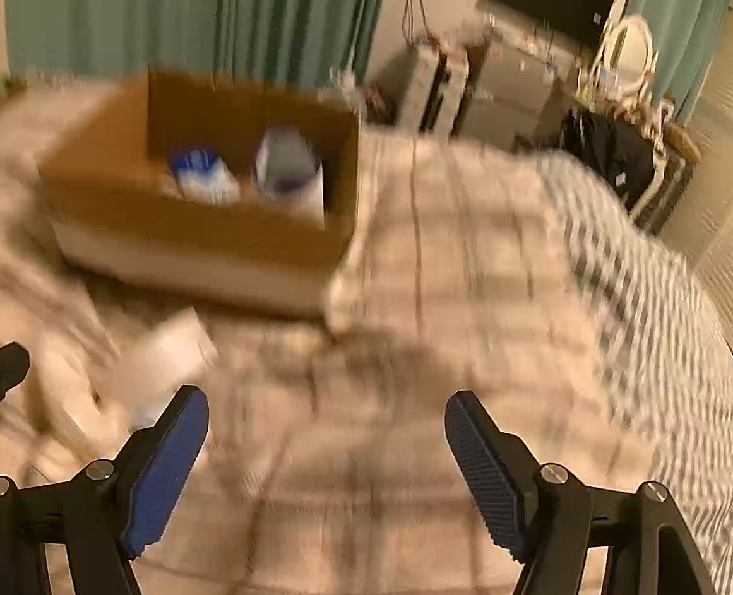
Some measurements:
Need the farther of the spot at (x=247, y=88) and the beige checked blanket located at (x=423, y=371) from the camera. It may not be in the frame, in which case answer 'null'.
spot at (x=247, y=88)
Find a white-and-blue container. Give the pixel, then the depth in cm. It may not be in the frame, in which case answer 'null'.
(x=288, y=170), 21.8 cm
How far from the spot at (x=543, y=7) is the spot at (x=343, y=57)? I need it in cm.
124.3
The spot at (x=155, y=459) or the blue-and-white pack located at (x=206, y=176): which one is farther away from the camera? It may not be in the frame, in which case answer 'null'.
blue-and-white pack located at (x=206, y=176)
